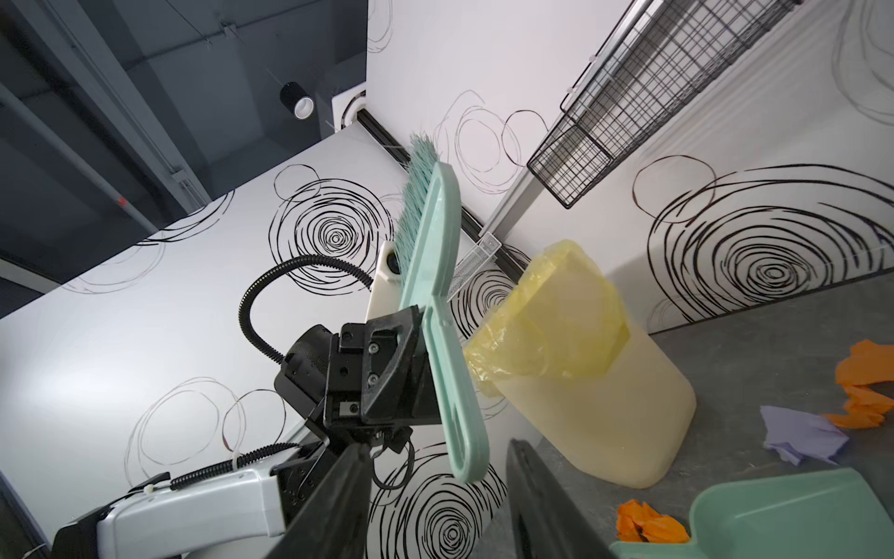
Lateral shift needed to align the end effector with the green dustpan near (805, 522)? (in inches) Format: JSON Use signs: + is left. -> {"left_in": -12.3}
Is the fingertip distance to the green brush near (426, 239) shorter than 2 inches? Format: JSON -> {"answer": false}
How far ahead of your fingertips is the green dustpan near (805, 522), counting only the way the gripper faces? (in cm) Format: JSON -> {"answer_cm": 8.3}
